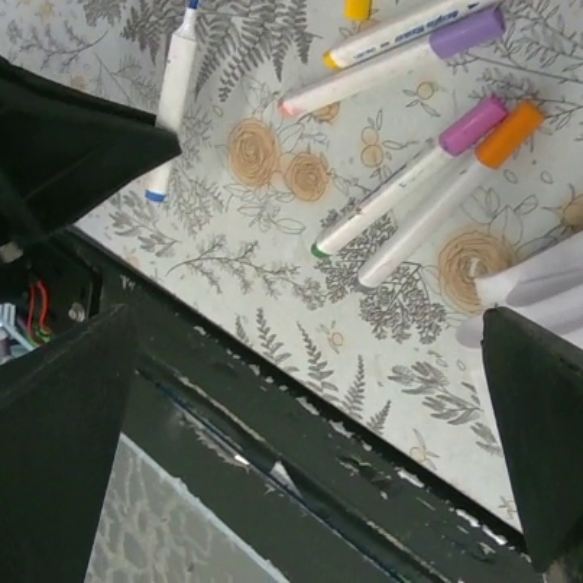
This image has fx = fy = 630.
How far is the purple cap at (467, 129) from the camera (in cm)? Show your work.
Physical size ≈ 3.1 cm
Endpoints: (444, 149), (501, 103)
Size in the image = √((501 - 444)² + (149 - 103)²) = 73 px
Depth = focal length × physical size / size in the image = 630 × 3.1 / 73 = 26.8 cm
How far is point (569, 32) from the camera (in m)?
0.254
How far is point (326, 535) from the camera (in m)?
0.366
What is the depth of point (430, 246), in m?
0.305
